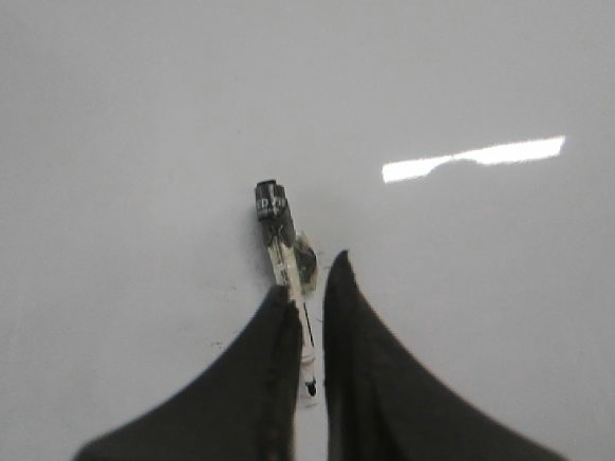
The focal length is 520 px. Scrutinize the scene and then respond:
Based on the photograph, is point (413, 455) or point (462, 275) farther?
point (462, 275)

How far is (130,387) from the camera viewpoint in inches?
14.24

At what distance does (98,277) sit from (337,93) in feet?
0.67

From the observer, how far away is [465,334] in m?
0.35

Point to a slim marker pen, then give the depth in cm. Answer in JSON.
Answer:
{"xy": [284, 257], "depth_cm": 32.2}

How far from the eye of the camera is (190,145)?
13.70 inches

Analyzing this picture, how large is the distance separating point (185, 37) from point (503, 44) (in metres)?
0.21

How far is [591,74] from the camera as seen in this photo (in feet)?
1.08

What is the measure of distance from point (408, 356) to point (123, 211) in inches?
12.02

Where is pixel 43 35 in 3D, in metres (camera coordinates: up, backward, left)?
(0.131, -0.347, 0.177)

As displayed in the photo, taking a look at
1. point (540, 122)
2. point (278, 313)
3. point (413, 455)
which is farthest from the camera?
point (540, 122)

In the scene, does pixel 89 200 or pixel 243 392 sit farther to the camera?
pixel 89 200

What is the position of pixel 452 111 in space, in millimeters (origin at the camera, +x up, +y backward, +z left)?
(78, -338, -96)

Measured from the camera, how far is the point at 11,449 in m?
0.37

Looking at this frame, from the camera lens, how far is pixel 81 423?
0.36 metres

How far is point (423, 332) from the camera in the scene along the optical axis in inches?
13.77

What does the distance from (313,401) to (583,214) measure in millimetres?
217

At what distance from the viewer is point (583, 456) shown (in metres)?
0.35
